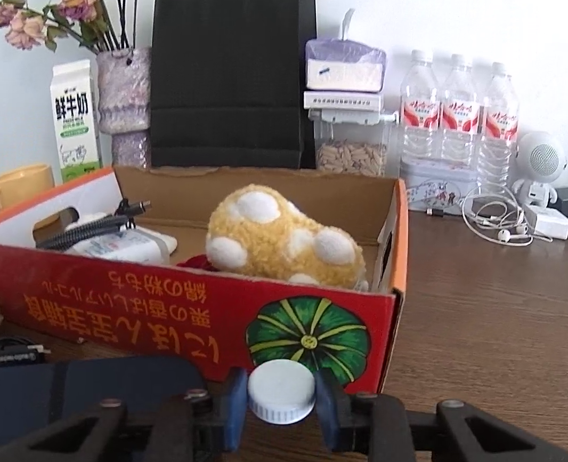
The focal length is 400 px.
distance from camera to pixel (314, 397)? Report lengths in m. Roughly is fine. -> 0.12
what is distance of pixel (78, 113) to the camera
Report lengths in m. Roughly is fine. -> 0.59
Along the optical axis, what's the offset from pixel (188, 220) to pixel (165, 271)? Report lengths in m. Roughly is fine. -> -0.26
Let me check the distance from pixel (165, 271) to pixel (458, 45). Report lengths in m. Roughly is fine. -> 0.58
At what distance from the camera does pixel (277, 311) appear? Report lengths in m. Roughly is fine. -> 0.18
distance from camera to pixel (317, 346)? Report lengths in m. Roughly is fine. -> 0.18
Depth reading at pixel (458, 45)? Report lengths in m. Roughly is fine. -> 0.54
